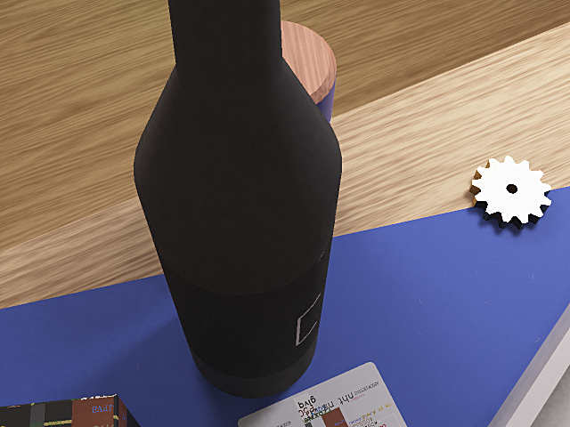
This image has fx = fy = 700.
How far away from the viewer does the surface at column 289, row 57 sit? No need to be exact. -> 37 cm.
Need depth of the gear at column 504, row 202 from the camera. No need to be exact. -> 45 cm.
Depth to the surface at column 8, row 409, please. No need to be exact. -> 23 cm.
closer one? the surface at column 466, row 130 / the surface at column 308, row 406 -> The surface at column 308, row 406.
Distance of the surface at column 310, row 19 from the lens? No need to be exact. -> 148 cm.
